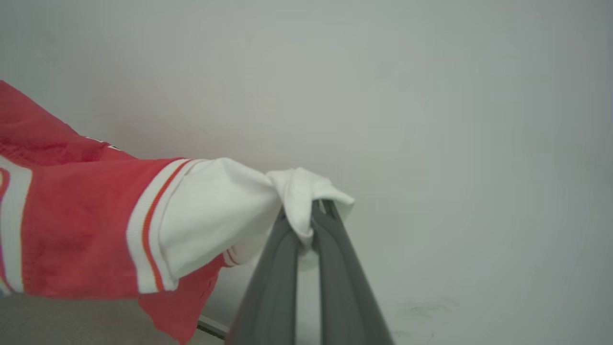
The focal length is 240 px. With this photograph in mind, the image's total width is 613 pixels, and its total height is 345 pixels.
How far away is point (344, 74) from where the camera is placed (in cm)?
26.7

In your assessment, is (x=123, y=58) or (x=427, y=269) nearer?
(x=123, y=58)

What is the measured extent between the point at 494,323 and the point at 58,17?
86.1cm

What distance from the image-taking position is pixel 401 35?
0.790 ft

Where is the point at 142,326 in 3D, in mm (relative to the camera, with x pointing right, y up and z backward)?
(-239, -231, -328)

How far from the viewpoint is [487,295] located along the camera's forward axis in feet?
1.348

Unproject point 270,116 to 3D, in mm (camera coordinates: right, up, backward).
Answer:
(-45, 69, -304)

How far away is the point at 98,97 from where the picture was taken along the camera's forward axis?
0.325 metres

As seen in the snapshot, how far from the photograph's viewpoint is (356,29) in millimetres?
244

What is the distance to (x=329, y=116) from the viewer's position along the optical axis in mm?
293

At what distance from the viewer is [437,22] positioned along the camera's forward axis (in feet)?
0.744

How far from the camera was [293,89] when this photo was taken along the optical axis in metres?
0.283

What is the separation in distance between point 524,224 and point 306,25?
0.406 meters

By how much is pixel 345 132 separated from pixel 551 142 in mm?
249

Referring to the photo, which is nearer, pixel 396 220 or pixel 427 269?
pixel 396 220

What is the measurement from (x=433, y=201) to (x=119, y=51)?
469mm

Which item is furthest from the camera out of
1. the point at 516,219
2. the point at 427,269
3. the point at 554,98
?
the point at 427,269

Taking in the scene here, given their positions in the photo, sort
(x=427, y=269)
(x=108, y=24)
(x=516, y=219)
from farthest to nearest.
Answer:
(x=427, y=269), (x=516, y=219), (x=108, y=24)

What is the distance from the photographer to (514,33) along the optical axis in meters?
0.212

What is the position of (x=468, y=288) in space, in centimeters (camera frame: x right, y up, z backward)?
(29.4, -21.4, -40.7)

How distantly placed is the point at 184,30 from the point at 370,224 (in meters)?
0.363

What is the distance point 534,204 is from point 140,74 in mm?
566

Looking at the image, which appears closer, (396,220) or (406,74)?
(406,74)
